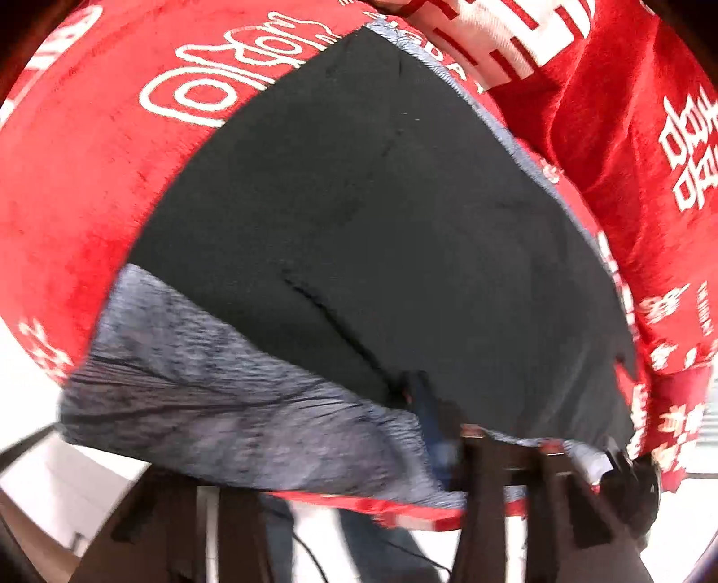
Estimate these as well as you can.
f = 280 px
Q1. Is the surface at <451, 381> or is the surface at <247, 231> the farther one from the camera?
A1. The surface at <451, 381>

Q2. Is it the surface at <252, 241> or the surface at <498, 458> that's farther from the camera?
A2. The surface at <252, 241>

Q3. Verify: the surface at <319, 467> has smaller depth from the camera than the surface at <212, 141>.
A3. Yes

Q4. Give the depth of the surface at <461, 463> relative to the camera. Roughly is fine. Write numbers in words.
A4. Three inches

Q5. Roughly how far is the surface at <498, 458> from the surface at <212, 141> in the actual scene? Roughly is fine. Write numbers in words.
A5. Seven inches

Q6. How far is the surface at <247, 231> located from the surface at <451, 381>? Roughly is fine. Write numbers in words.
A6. Five inches

